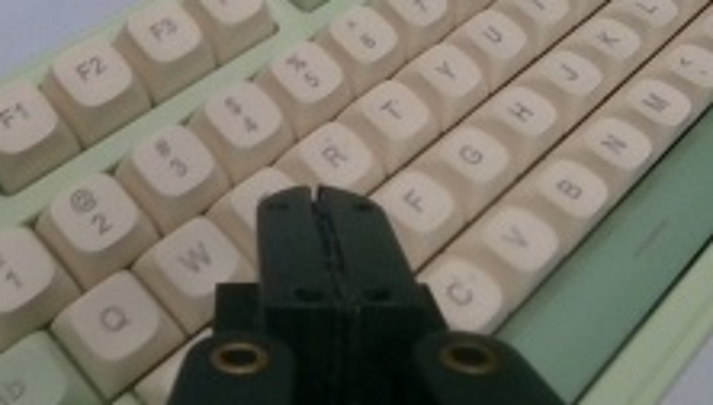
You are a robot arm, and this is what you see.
Estimate the real-world distance between the spot at pixel 605,393 and the spot at pixel 483,24. 3.6 inches
Distance of the spot at pixel 181,281 from the lens? 4.9 inches
Quick one: the spot at pixel 239,171 or the spot at pixel 146,355, which is farther out from the camera? the spot at pixel 239,171
Estimate the camera's range to the spot at pixel 4,184. 5.1 inches
